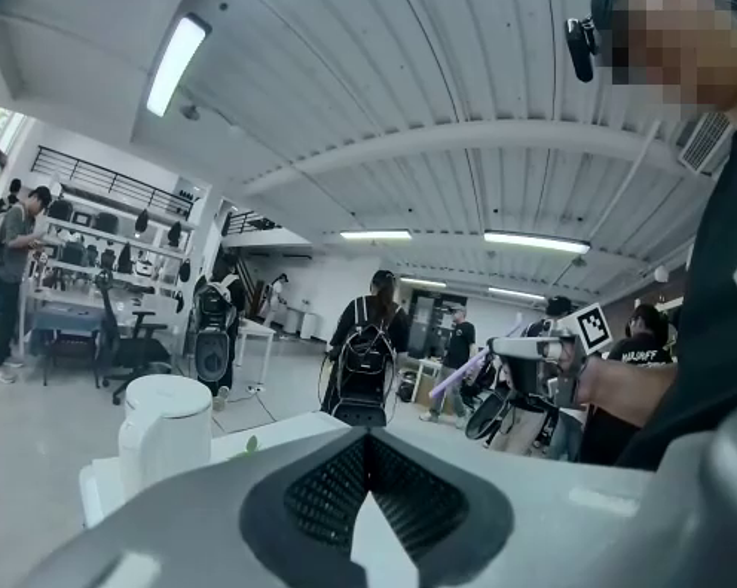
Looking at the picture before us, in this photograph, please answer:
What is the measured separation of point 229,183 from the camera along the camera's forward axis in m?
3.088

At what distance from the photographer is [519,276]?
4.314 meters

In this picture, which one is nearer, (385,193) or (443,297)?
(385,193)

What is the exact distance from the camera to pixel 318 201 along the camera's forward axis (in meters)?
3.430

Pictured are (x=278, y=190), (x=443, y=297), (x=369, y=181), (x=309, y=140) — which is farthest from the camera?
(x=443, y=297)

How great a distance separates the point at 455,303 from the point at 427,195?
2720mm

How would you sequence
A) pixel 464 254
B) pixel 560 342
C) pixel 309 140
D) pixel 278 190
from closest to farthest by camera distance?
pixel 560 342
pixel 309 140
pixel 278 190
pixel 464 254

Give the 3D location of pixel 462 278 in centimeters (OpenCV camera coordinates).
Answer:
(201.4, -35.5, 464.5)

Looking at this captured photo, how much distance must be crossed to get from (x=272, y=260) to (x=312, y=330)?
78.72 inches

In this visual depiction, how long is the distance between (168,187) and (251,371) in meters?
7.671

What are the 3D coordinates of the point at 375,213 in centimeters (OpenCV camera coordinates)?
(10.7, -128.1, 348.6)

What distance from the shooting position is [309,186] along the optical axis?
3030 millimetres

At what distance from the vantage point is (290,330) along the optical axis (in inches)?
182.22

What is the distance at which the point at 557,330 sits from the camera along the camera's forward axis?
295mm

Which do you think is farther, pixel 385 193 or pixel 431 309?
pixel 431 309

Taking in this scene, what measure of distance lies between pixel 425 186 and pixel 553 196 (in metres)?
1.406

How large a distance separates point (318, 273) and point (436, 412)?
11.440ft

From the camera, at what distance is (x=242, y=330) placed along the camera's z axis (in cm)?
239.3

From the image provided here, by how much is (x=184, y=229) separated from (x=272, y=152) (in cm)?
161.1

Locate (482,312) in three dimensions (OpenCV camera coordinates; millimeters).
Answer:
(2499, 377, 4653)

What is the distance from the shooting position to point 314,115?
5.818ft

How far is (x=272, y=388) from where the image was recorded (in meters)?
2.640

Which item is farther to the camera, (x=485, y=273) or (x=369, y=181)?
(x=485, y=273)
